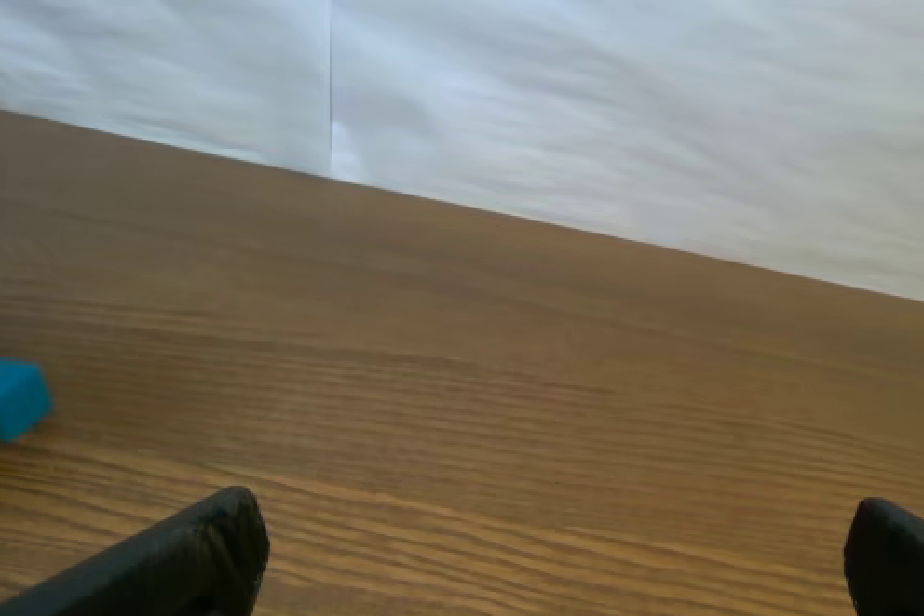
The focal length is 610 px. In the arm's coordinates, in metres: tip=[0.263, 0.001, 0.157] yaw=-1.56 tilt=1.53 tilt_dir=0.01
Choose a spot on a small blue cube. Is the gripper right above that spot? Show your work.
Small blue cube: pixel (6, 406)
Going straight down, the gripper lands: below the picture
Error right in the picture: about -0.234 m
Error up in the picture: about 0.150 m
Picture right, in the arm's axes = (cos(yaw), sin(yaw)) = (cos(-1.56), sin(-1.56)) = (0.011, -1.000)
Picture up, in the arm's axes = (-sin(yaw), cos(yaw)) = (1.000, 0.011)
Move = error right * picture right + error up * picture up = -0.234 * (0.011, -1.000) + 0.150 * (1.000, 0.011) = (0.147, 0.236) m
Goal = tip + move = (0.263, 0.001) + (0.147, 0.236) = (0.410, 0.237) m
Length of the move = sqrt(0.147^2 + 0.236^2) = 0.278 m
Lined up (within 0.02 m)? 0.278 >= 0.02, so no
